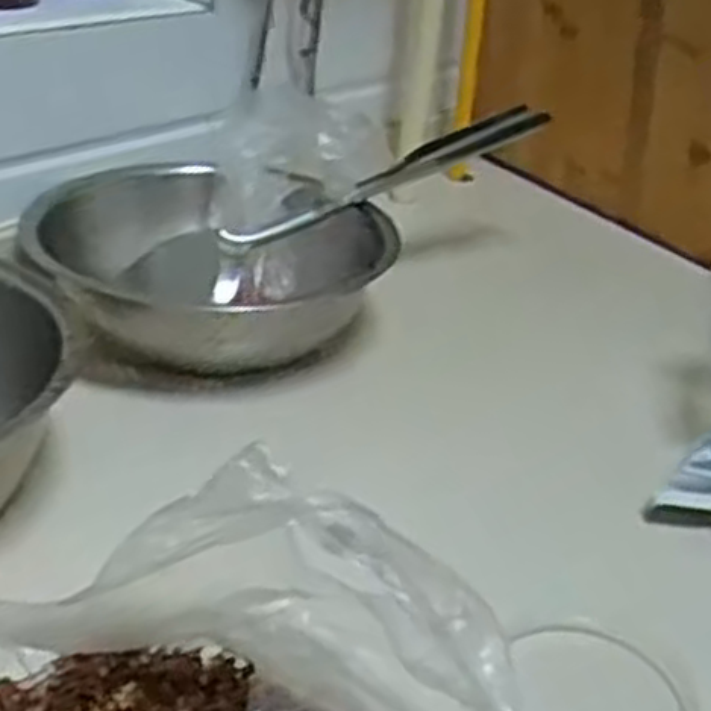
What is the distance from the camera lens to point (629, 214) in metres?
1.01

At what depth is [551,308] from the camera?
0.83 meters

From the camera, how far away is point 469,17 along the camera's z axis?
0.99 metres

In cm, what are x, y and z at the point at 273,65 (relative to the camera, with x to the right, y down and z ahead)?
(-6.4, -22.7, 86.8)

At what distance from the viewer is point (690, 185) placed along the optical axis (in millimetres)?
925

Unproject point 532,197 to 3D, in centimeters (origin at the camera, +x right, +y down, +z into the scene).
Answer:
(13.8, -12.3, 86.4)

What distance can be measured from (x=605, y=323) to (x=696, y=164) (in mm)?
221

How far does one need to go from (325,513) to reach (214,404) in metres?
0.35

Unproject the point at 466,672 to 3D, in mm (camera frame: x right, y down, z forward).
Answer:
(34, 96, 354)

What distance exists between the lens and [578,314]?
0.81 meters

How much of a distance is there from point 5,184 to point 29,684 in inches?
14.55

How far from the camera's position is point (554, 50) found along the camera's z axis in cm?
102.6

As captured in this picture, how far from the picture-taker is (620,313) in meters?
0.76

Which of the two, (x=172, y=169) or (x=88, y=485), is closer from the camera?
(x=88, y=485)

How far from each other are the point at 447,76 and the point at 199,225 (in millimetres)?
414

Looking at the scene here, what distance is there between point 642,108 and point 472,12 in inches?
6.96

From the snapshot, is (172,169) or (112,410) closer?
(112,410)

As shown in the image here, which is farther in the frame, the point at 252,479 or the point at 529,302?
the point at 529,302

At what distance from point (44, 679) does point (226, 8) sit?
1.773 feet

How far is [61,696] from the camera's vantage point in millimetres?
420

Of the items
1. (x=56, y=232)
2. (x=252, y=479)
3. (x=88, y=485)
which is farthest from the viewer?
(x=56, y=232)

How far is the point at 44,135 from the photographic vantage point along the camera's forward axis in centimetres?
77.4

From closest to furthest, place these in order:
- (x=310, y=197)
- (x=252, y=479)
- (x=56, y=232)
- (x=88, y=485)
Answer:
(x=252, y=479) → (x=88, y=485) → (x=56, y=232) → (x=310, y=197)
